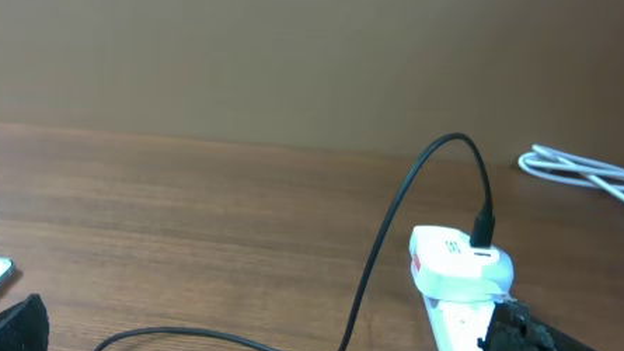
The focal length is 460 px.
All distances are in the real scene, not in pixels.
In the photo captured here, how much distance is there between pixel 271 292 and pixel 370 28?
1.180 feet

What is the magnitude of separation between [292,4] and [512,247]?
0.371m

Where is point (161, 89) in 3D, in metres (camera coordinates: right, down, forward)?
(-0.206, -0.118, 0.603)

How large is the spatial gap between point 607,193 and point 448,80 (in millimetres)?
246

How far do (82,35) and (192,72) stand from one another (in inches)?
6.04

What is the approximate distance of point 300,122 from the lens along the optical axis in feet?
2.066

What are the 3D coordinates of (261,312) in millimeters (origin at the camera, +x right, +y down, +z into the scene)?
(-40, 106, 356)

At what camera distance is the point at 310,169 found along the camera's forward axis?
586 mm

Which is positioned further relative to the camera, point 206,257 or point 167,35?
point 167,35

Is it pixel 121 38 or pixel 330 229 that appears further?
pixel 121 38

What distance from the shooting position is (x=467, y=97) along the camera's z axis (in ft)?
2.034

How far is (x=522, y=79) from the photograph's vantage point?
0.610 meters

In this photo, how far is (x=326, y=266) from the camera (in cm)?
41.7

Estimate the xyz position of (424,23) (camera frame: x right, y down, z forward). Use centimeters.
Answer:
(13.8, -19.0, 57.4)

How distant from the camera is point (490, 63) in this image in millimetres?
600

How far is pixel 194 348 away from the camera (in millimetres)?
317

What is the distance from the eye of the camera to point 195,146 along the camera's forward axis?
1.999 ft

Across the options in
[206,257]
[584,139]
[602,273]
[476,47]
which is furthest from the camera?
[584,139]

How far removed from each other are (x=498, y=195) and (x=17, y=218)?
1.768ft

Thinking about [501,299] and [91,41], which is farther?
[91,41]

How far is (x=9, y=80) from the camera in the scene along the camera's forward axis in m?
0.590

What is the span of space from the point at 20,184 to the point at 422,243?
0.426 metres

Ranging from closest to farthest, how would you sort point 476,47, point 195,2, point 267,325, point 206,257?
point 267,325, point 206,257, point 195,2, point 476,47
